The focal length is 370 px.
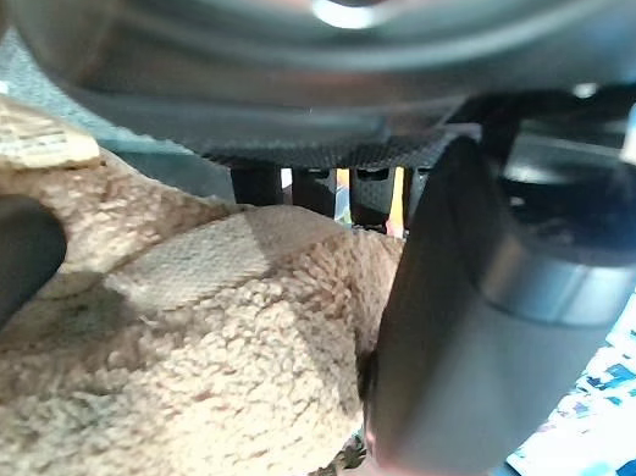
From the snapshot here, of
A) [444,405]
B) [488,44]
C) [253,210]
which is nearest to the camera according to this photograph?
[488,44]

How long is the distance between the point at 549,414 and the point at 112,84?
0.089m

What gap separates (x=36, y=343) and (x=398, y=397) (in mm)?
83

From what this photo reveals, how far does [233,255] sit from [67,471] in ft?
0.188

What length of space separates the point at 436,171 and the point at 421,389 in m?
0.041

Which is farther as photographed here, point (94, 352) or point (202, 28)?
point (94, 352)

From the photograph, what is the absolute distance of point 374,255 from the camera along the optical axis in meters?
0.101

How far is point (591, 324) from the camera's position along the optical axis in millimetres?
52

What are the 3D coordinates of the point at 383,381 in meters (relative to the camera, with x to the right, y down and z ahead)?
(0.015, 0.032, 0.079)

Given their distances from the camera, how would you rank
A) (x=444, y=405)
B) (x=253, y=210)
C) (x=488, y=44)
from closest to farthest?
1. (x=488, y=44)
2. (x=444, y=405)
3. (x=253, y=210)

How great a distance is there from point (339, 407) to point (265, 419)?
0.017 metres

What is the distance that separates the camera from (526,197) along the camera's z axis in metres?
0.051

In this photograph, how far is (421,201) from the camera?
6.3 centimetres

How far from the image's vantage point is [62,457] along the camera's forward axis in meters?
0.077

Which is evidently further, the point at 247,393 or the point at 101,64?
the point at 247,393

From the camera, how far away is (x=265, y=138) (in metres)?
0.068

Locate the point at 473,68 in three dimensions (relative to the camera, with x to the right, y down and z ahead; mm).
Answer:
(20, -22, 49)

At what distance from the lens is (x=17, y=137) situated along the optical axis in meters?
0.094

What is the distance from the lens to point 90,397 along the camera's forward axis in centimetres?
8.0

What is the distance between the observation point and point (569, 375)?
5.7cm

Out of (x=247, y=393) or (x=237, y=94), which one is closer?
(x=237, y=94)

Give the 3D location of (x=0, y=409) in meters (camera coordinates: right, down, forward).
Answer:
(-0.065, 0.035, 0.075)
